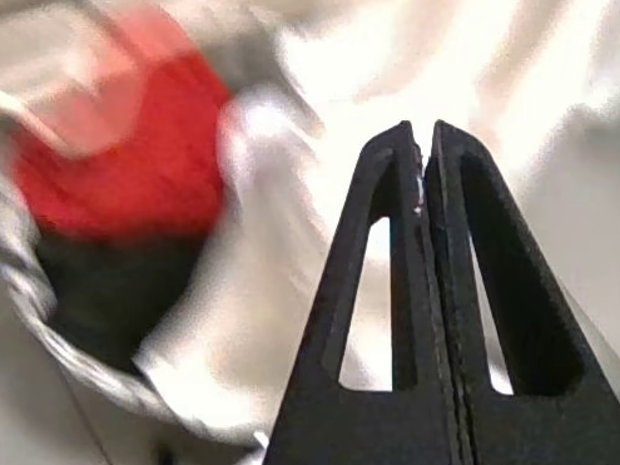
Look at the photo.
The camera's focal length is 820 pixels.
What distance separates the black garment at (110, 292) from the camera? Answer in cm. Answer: 66.7 cm
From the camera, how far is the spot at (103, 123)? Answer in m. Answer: 0.683 m
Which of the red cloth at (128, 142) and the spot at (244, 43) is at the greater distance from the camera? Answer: the spot at (244, 43)
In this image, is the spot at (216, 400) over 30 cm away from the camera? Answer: yes
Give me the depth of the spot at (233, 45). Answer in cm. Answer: 79.7 cm
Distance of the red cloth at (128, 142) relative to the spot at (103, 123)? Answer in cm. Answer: 2.8 cm
